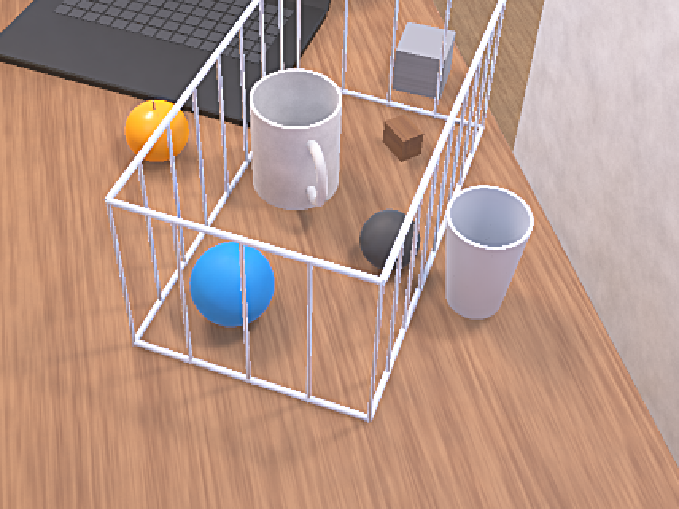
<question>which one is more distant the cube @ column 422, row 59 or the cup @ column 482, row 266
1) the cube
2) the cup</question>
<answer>1)</answer>
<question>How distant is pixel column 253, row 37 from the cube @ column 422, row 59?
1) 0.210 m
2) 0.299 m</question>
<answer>1)</answer>
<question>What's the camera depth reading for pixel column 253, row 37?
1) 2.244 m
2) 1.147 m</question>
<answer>2)</answer>
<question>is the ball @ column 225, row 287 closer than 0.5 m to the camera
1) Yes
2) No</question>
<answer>2)</answer>
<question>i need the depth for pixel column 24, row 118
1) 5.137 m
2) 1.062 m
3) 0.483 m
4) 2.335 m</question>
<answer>2)</answer>
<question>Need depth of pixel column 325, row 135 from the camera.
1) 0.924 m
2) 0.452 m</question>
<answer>1)</answer>
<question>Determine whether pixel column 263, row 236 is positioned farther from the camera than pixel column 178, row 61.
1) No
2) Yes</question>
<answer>1)</answer>
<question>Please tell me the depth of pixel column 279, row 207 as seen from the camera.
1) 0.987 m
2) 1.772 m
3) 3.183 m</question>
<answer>1)</answer>
